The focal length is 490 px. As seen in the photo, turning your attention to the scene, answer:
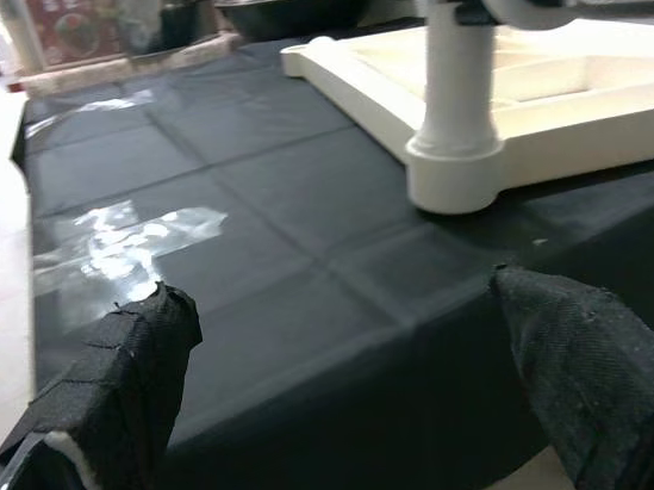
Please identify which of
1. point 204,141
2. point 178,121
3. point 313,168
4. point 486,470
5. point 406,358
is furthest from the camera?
point 178,121

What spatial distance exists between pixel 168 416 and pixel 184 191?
0.326 metres

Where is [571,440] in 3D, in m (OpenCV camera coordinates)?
(0.039, 0.031, 0.078)

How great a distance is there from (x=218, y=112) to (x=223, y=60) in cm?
35.6

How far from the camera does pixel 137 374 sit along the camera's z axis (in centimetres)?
7.5

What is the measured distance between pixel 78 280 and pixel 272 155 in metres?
0.210

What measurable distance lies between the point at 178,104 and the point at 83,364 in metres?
0.634

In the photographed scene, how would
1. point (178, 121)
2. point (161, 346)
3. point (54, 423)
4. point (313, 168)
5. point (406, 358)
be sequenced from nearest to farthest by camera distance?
point (54, 423)
point (161, 346)
point (406, 358)
point (313, 168)
point (178, 121)

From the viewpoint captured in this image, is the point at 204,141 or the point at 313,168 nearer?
the point at 313,168

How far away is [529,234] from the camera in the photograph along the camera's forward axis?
0.283 m

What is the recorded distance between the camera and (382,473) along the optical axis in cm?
22.2

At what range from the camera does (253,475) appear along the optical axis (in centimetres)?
19.1

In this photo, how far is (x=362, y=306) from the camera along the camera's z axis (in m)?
0.243

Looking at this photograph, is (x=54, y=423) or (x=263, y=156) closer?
(x=54, y=423)

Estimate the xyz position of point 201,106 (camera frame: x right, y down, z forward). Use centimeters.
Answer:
(-15.9, -17.7, 62.1)

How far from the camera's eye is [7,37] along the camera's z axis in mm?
1089

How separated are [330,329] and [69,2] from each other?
1.191 m

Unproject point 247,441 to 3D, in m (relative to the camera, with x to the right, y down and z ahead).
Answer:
(-0.031, 0.076, 0.189)

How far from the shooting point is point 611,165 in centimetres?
33.0

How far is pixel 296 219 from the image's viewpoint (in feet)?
1.085

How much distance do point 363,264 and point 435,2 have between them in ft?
0.466

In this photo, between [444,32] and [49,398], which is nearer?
[49,398]

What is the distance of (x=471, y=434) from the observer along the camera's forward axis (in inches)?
9.56
